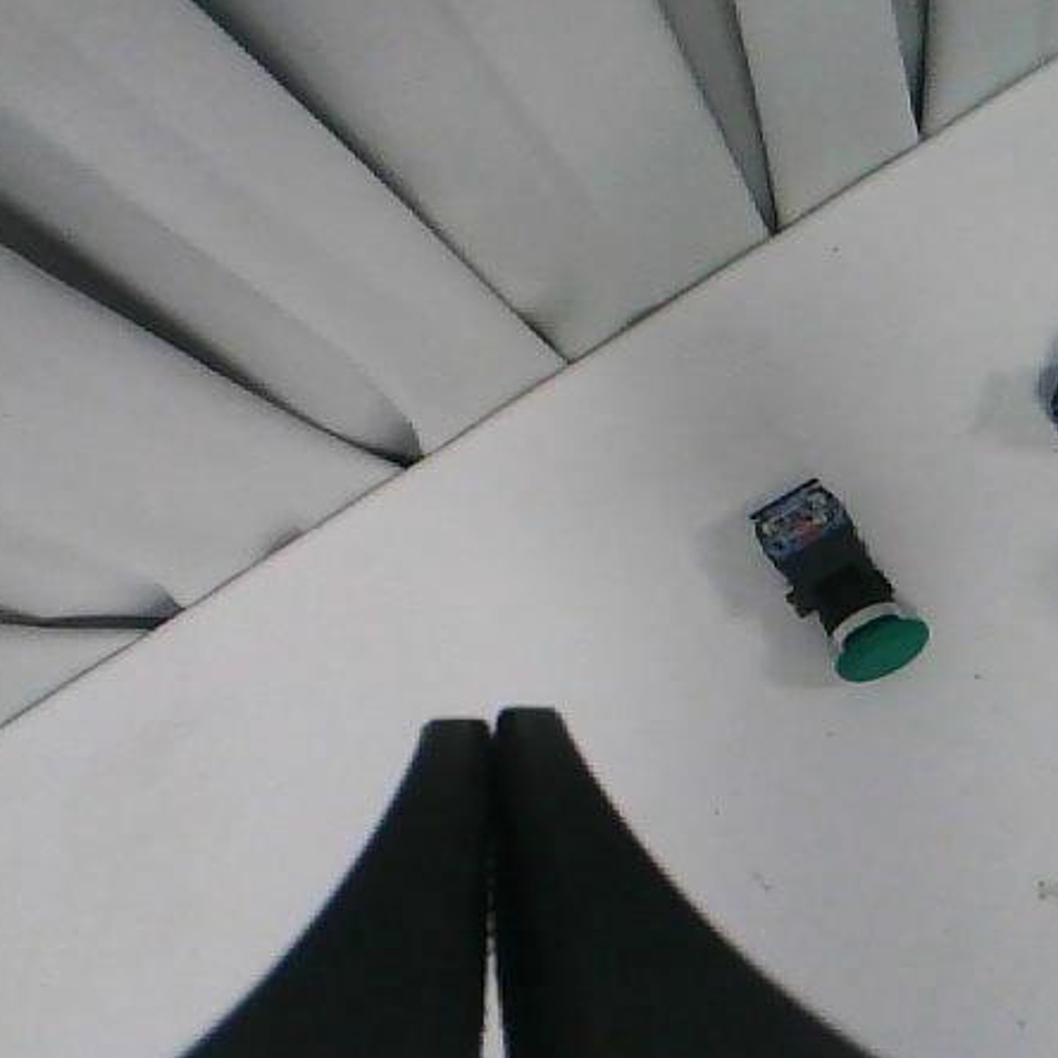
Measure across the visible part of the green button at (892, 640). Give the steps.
Real size ~ 3.8 cm
Opposite edges: (836, 669), (926, 624)
Apparent size = sqrt((926 - 836)**2 + (669 - 624)**2) = 101 px
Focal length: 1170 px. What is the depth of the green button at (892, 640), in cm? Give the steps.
Depth = focal length * real size / apparent size = 1170 * 3.8 / 101 = 44.0 cm
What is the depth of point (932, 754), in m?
0.456
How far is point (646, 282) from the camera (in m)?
0.545
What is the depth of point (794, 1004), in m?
0.064
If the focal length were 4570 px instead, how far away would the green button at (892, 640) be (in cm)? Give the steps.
Depth = focal length * real size / apparent size = 4570 * 3.8 / 101 = 171.9 cm
